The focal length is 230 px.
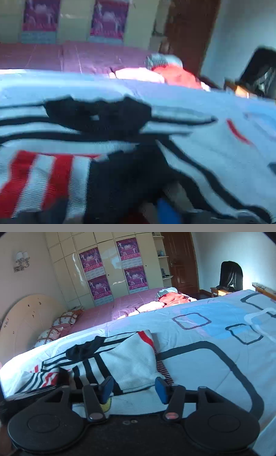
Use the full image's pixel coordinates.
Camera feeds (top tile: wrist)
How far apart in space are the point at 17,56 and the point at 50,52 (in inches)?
10.13

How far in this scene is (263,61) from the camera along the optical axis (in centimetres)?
247.9

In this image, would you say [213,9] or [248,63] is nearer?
[248,63]

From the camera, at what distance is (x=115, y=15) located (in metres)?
2.470

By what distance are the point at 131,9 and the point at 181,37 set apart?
117.2 cm

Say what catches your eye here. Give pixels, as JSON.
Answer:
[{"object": "light blue patterned bedcover", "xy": [265, 142]}, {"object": "small knit sweater", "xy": [41, 179]}]

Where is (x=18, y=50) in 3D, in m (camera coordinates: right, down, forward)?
(-0.909, -0.510, 1.553)

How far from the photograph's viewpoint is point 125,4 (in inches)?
96.05

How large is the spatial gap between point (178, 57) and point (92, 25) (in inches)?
62.58

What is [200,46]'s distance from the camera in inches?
140.88

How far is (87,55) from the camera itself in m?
1.511

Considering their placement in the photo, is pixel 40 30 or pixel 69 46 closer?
pixel 69 46

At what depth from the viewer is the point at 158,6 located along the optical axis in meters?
2.849

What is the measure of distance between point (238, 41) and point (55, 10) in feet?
8.255

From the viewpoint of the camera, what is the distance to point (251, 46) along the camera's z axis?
2.812 m

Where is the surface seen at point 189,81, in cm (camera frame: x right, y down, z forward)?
(32.3, -19.7, 140.1)

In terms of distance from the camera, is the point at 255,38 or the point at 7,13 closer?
the point at 7,13

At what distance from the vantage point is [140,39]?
272.3 cm
